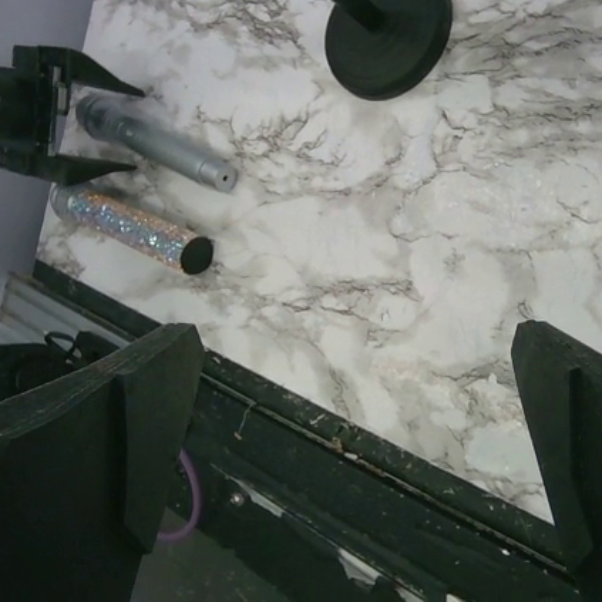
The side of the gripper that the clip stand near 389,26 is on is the right.
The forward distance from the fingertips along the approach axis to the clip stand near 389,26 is 0.330 m.
